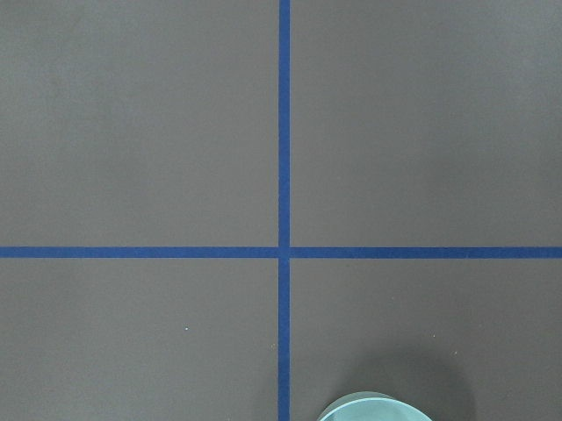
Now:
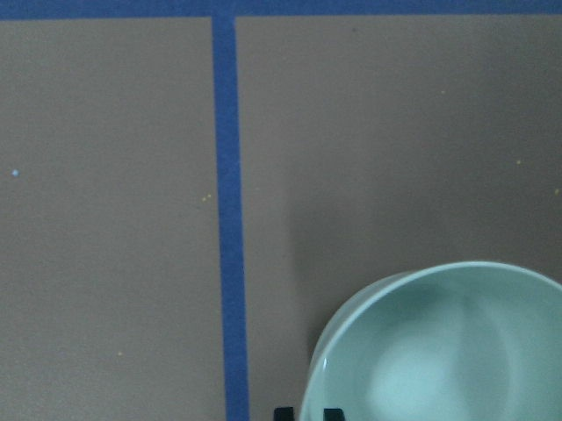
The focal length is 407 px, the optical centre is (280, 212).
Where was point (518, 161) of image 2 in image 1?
[436, 334]
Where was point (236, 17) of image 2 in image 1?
[290, 258]
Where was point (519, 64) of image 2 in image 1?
[437, 282]
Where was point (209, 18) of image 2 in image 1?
[277, 259]
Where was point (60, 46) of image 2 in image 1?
[210, 268]
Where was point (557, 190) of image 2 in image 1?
[459, 351]
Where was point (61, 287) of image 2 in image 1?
[202, 383]
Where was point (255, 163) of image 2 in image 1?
[297, 328]
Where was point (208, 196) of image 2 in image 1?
[273, 343]
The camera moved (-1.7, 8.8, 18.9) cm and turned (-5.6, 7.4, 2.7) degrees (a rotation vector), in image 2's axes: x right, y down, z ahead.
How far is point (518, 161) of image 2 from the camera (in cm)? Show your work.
In image 1: (436, 334)
Lens distortion: small
Without the rotation = (436, 334) rotated by (5.6, -7.4, -2.7) degrees = (380, 282)
Shift in x = 380 - 518 = -138 px
Pixels from centre = 380 - 280 = 100 px
Depth = (focal length · move right - pixels from centre · move ahead) / shift = (407 · (-1.7) - 100 · 18.9) / (-138) = (-691.9 - 1890) / (-138) = -2581.9 / (-138) = 18.7 cm
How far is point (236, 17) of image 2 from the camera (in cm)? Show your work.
In image 1: (290, 258)
Lens distortion: small
Without the rotation = (290, 258) rotated by (5.6, -7.4, -2.7) degrees = (239, 219)
Shift in y = 219 - 17 = 202 px
Pixels from centre = 219 - 212 = 7 px
Depth = (focal length · move down - pixels from centre · move ahead) / shift = (407 · 8.8 - 7 · 18.9) / 202 = (3581.6 - 132.3) / 202 = 3449.3 / 202 = 17.1 cm
